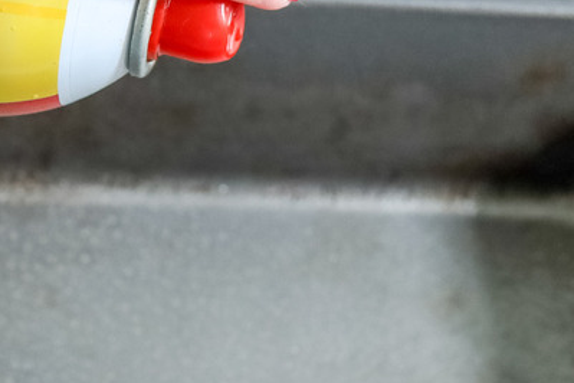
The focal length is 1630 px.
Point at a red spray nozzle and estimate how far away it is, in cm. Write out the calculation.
Pixel: (194, 26)
Edges: (151, 23), (243, 29)
Apparent span = √((243 − 151)² + (29 − 23)²) = 92 px
True span ≈ 2.4 cm
Distance = focal length × true span ÷ apparent span = 1630 × 2.4 ÷ 92 = 42.5 cm
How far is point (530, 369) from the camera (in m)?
0.56
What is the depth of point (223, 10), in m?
0.42
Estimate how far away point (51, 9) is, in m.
0.41
